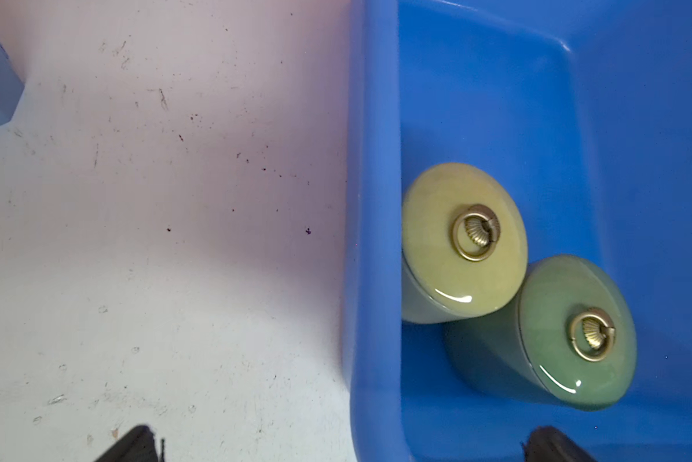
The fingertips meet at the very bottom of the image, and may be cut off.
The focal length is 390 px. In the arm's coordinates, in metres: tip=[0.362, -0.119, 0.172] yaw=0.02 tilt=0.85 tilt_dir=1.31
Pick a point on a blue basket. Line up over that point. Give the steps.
Blue basket: at (556, 57)
Where the gripper would land: (262, 406)
Error right in the image ~ 0.280 m
Error up in the image ~ 0.305 m
Image right, in the arm's axes = (cos(yaw), sin(yaw)) = (cos(0.02), sin(0.02)) = (1.000, 0.020)
Image up, in the arm's axes = (-sin(yaw), cos(yaw)) = (-0.020, 1.000)
Move = error right * image right + error up * image up = 0.280 * (1.000, 0.020) + 0.305 * (-0.020, 1.000) = (0.274, 0.311) m
New position = tip + move = (0.362, -0.119) + (0.274, 0.311) = (0.636, 0.192) m
Length of the move = sqrt(0.274**2 + 0.311**2) = 0.414 m
Lined up before moving (within 0.02 m)? 0.414 >= 0.02, so no
